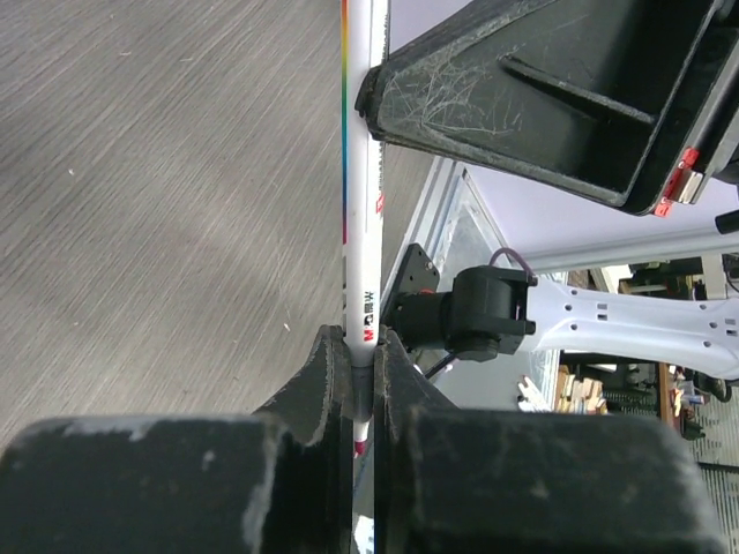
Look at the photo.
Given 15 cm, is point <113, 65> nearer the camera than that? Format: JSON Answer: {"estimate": false}
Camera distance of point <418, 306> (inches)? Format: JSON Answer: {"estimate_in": 19.2}
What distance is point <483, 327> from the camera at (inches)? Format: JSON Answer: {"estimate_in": 16.2}
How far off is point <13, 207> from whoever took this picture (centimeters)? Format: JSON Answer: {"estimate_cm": 24.6}
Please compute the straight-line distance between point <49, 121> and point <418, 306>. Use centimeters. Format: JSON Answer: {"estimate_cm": 35.1}
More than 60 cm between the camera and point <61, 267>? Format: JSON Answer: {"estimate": false}
